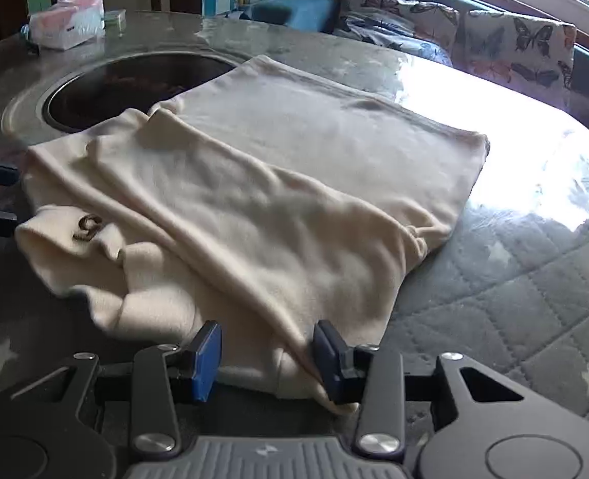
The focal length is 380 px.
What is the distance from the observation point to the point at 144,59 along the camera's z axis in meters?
0.455

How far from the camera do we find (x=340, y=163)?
0.936ft

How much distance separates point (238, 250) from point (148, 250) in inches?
1.85

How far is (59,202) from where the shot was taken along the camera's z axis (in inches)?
8.53

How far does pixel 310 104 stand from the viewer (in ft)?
1.173

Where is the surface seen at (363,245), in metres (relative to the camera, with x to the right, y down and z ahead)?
(0.037, 0.003, 0.202)

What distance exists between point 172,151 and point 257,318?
0.488 ft

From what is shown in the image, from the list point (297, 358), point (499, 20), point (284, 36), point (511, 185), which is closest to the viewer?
point (297, 358)

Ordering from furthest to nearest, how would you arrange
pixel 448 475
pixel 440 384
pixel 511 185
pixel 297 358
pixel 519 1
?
pixel 519 1 > pixel 511 185 > pixel 297 358 > pixel 440 384 > pixel 448 475

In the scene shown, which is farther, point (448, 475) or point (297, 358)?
point (297, 358)

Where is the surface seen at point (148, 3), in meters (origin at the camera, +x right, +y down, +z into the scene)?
(-1.050, -1.756, 2.299)

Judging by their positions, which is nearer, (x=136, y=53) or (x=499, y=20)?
(x=136, y=53)

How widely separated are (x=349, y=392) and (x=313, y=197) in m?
0.146

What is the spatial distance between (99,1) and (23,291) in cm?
75.5

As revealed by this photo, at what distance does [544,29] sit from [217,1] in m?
2.888

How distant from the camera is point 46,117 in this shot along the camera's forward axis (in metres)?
0.330

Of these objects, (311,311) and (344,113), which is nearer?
(311,311)

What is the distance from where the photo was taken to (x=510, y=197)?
0.294 metres

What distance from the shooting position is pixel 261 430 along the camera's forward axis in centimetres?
14.7

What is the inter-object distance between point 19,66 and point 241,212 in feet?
1.759

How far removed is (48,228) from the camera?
0.599 feet

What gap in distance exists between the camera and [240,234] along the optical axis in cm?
21.0

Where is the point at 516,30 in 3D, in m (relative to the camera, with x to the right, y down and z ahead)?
(1.122, -1.022, 1.450)
